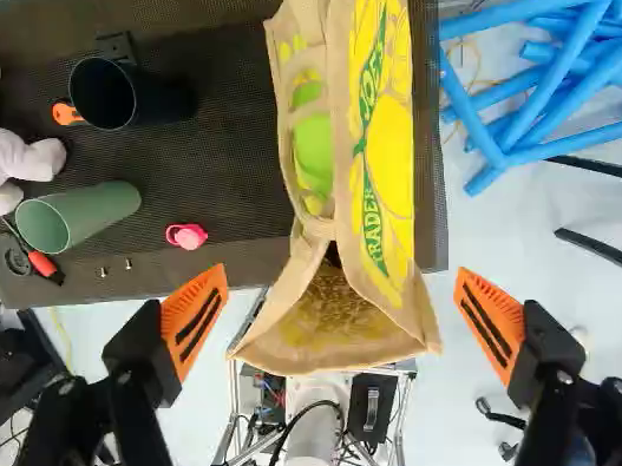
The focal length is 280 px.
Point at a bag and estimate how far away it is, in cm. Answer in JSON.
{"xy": [342, 56], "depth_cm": 22.4}
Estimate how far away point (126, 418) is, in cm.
9.0
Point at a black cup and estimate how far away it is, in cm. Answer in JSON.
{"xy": [113, 94], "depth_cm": 39.8}
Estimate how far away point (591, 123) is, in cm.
107.1
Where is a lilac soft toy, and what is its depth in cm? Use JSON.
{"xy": [19, 159], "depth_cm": 47.7}
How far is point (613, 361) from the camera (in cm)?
143.1
